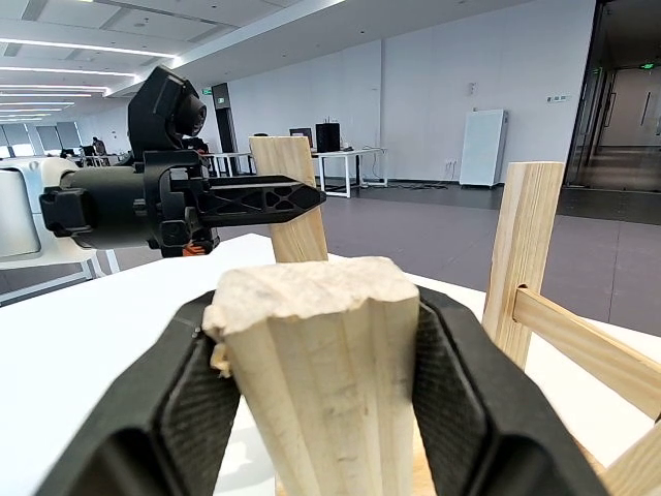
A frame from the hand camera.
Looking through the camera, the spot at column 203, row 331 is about 6.7 centimeters away.
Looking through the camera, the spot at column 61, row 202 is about 16.4 centimeters away.
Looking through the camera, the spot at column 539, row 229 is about 19.1 centimeters away.
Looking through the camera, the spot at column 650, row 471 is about 13.9 centimeters away.
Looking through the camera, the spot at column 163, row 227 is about 16.9 centimeters away.
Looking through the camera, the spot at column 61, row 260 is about 19.0 centimeters away.
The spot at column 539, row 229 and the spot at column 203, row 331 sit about 20.1 centimeters from each other.
